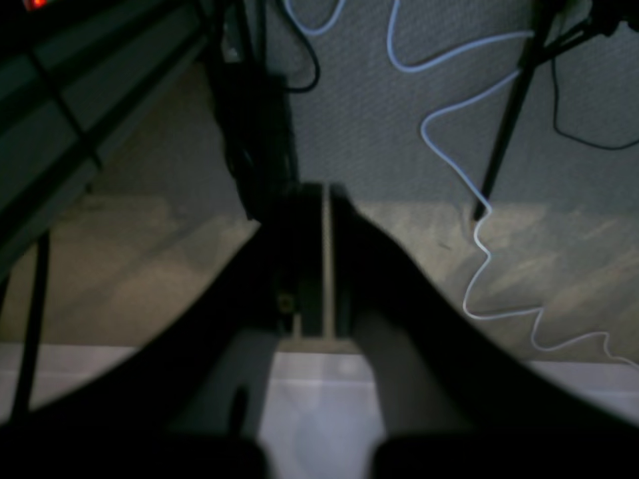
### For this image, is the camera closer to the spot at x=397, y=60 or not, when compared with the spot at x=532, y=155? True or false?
True

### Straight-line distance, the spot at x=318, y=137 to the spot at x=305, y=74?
3.6 in

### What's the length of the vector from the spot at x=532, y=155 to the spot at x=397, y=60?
10.2 in

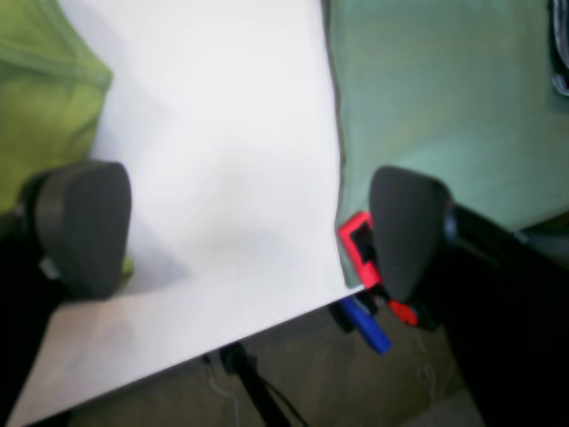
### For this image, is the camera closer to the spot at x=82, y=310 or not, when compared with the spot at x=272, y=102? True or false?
True

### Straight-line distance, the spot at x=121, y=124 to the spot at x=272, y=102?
3.6 in

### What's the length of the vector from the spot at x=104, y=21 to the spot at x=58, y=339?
6.6 in

